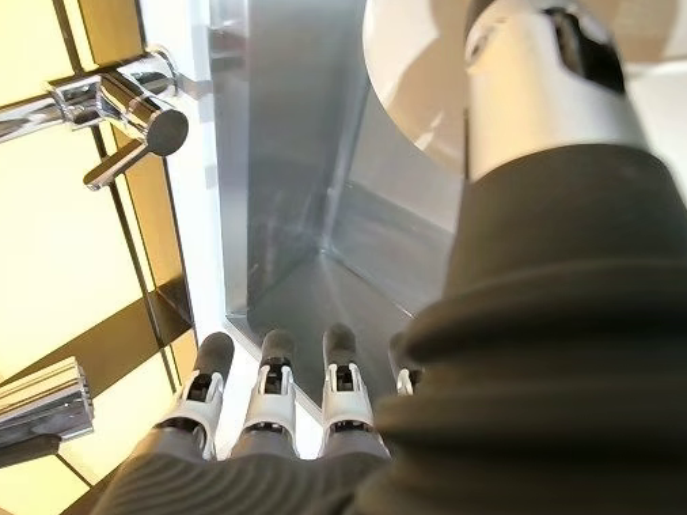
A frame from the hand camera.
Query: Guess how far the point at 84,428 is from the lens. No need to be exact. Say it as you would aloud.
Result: twenty-two centimetres
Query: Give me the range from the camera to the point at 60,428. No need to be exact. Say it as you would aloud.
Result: twenty-one centimetres
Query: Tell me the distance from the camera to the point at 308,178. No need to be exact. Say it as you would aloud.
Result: fifty-six centimetres
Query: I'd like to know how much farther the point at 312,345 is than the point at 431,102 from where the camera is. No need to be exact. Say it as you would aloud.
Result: forty-six centimetres
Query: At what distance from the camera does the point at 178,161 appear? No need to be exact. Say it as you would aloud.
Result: forty-six centimetres
